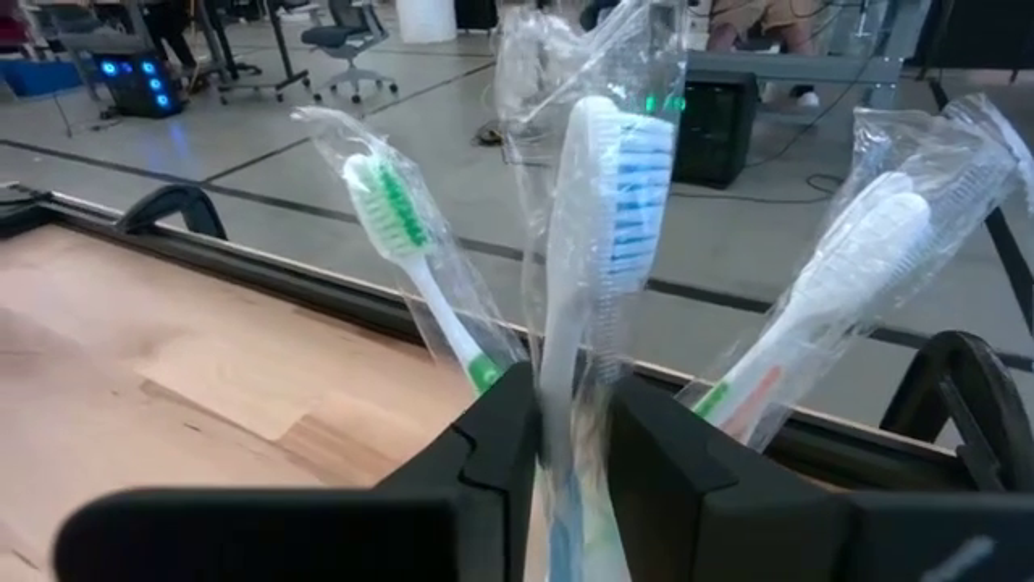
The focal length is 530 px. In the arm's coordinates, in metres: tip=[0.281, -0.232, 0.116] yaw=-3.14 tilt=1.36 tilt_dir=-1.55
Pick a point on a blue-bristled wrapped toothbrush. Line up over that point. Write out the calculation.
Blue-bristled wrapped toothbrush: pixel (601, 210)
Where the gripper would land: (567, 382)
Error right in the image ≈ 0.007 m
Error up in the image ≈ -0.002 m
Image right, in the arm's axes = (cos(yaw), sin(yaw)) = (cos(-3.14), sin(-3.14)) = (-1.000, -0.002)
Image up, in the arm's axes = (-sin(yaw), cos(yaw)) = (0.002, -1.000)
Move = error right × image right + error up × image up = 0.007 × (-1.000, -0.002) + (-0.002) × (0.002, -1.000) = (-0.007, 0.002) m
Goal = tip + move = (0.281, -0.232) + (-0.007, 0.002) = (0.274, -0.230) m
Distance to move = √((-0.007)² + 0.002²) = 0.007 m
Lined up before moving (within 0.02 m)? 0.007 < 0.02, so yes
